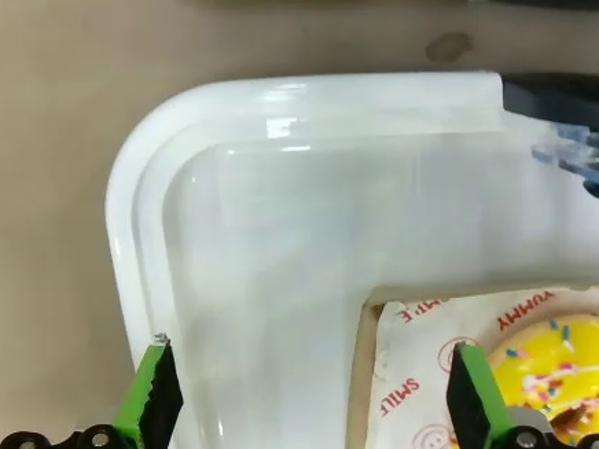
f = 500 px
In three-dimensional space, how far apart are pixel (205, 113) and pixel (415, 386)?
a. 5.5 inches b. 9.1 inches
a
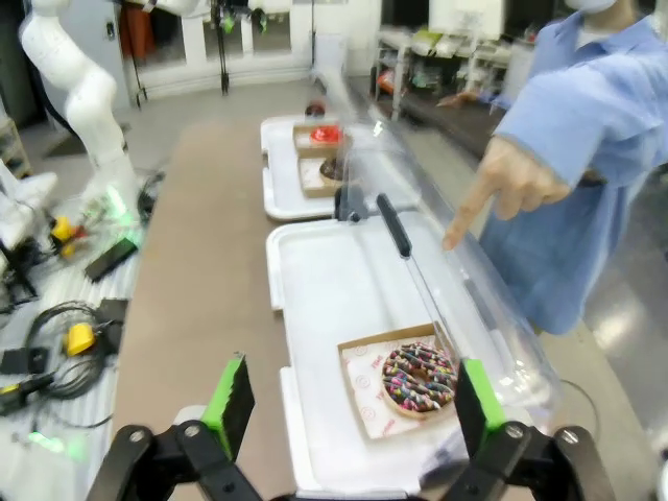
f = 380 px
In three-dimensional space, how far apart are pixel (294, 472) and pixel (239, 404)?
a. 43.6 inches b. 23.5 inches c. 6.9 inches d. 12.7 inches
d
